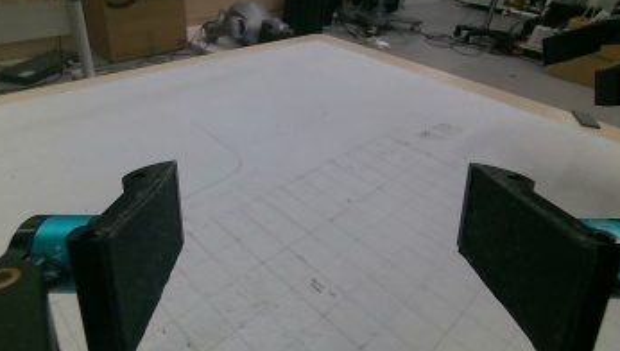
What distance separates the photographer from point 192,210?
257 millimetres

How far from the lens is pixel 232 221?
254mm

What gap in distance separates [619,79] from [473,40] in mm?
3558

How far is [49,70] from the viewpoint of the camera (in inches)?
75.14

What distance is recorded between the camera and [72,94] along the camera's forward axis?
381 mm

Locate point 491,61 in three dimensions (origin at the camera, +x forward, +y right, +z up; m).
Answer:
(2.913, 1.325, 0.835)

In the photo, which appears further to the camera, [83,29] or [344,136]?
[83,29]

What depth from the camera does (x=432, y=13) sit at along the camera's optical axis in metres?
3.972

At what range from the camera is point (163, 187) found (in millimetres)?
87

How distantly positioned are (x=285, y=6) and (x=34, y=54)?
1.878 meters

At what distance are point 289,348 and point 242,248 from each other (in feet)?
0.228

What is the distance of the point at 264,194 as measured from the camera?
28.0 cm

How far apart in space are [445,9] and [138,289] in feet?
15.341

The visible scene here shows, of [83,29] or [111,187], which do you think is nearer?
[111,187]

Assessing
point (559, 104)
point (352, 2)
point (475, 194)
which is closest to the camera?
point (475, 194)

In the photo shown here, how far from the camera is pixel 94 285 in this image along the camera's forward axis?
0.207ft

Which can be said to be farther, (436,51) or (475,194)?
(436,51)

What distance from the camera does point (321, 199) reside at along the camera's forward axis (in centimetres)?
28.3

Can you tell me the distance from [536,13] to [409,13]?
110.5cm

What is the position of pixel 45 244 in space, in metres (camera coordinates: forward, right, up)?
(0.073, -0.052, -0.014)

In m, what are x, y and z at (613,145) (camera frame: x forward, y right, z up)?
(0.414, 0.308, 0.030)

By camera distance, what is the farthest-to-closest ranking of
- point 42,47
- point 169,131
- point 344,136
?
point 42,47
point 344,136
point 169,131

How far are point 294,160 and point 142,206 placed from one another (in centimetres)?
24.9
